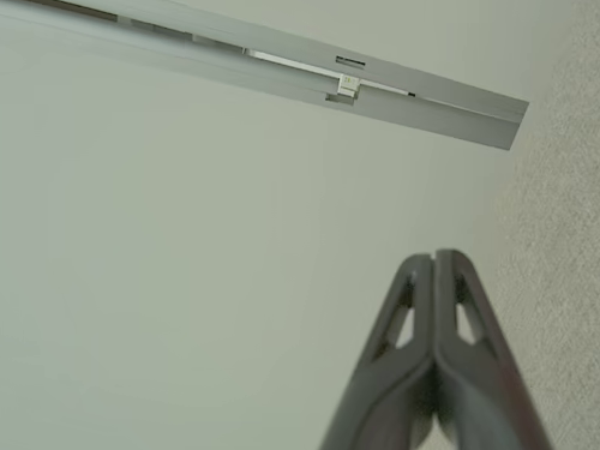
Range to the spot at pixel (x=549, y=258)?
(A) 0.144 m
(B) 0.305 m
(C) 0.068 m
B
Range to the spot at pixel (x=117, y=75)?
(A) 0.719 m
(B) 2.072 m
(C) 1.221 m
A
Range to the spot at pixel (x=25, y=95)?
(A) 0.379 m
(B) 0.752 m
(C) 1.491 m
B
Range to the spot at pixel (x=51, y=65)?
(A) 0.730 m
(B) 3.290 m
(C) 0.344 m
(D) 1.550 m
A
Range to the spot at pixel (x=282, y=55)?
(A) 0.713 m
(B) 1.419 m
A
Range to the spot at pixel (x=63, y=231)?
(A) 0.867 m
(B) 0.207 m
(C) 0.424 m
A
